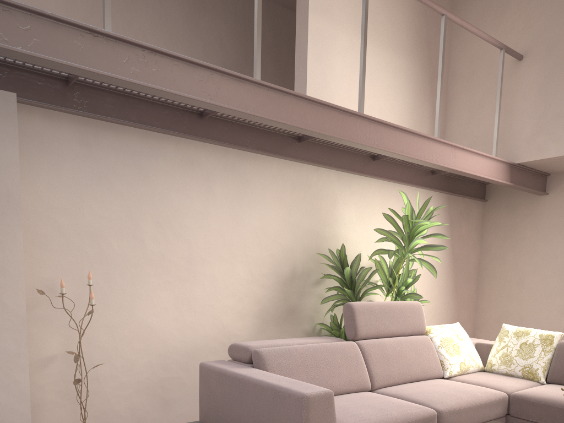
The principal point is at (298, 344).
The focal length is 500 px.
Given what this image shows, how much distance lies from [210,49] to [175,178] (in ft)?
9.27

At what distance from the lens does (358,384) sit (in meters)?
3.16

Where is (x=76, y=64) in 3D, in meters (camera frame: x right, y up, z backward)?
(-1.02, 1.29, -2.29)

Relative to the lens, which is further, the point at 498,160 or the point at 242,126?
the point at 498,160

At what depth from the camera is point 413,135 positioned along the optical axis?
382 cm

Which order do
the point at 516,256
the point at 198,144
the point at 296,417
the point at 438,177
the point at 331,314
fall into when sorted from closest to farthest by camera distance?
the point at 296,417 → the point at 198,144 → the point at 331,314 → the point at 438,177 → the point at 516,256

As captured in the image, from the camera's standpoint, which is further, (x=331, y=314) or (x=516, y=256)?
(x=516, y=256)

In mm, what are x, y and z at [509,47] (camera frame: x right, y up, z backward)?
(1994, 2816, -4721)

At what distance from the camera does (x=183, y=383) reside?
11.9 ft

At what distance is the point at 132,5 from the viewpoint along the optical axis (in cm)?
482

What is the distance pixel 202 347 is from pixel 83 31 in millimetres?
2043

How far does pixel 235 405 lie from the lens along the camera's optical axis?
266 centimetres

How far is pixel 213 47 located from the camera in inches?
212

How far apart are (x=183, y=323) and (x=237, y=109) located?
1.48m

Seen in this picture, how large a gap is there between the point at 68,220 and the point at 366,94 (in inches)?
116

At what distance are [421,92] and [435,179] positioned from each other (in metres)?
0.85

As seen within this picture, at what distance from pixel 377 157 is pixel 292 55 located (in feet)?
8.16

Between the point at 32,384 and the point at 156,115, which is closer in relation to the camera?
the point at 32,384

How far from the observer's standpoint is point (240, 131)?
3.67m

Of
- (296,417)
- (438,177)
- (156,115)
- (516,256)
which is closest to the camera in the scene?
(296,417)

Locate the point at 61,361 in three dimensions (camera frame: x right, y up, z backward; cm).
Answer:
(-147, -10, -310)

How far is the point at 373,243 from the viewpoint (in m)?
4.70

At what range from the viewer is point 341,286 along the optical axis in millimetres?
4062
